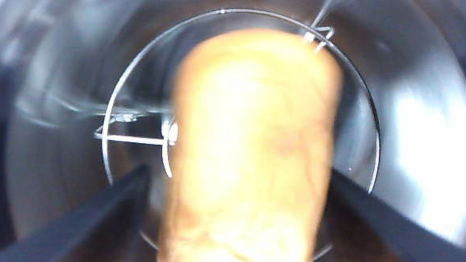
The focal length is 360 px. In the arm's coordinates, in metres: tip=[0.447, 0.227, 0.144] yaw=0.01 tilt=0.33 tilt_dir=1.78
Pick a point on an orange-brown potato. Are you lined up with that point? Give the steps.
Orange-brown potato: at (250, 154)
Where the gripper would land: (235, 175)
Gap right in the image ≈ 0.005 m
Gap up in the image ≈ 0.014 m
Image right, in the arm's axes = (cos(yaw), sin(yaw)) = (cos(0.01), sin(0.01)) = (1.000, 0.010)
Image up, in the arm's axes = (-sin(yaw), cos(yaw)) = (-0.010, 1.000)
Move = gap right * image right + gap up * image up = 0.005 * (1.000, 0.010) + 0.014 * (-0.010, 1.000) = (0.005, 0.014) m
New position = tip + move = (0.447, 0.227) + (0.005, 0.014) = (0.452, 0.241) m
Length of the move = sqrt(0.005^2 + 0.014^2) = 0.015 m
Lined up (within 0.02 m)? 0.015 < 0.02, so yes
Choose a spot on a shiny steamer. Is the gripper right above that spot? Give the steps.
Shiny steamer: at (418, 58)
Where the gripper would land: (235, 175)
Gap right in the image ≈ 0.063 m
Gap up in the image ≈ 0.040 m
Image right, in the arm's axes = (cos(yaw), sin(yaw)) = (cos(0.01), sin(0.01)) = (1.000, 0.010)
Image up, in the arm's axes = (-sin(yaw), cos(yaw)) = (-0.010, 1.000)
Move = gap right * image right + gap up * image up = 0.063 * (1.000, 0.010) + 0.040 * (-0.010, 1.000) = (0.063, 0.041) m
New position = tip + move = (0.447, 0.227) + (0.063, 0.041) = (0.510, 0.268) m
Length of the move = sqrt(0.063^2 + 0.041^2) = 0.075 m
Lined up (within 0.02 m)? 0.075 >= 0.02, so no
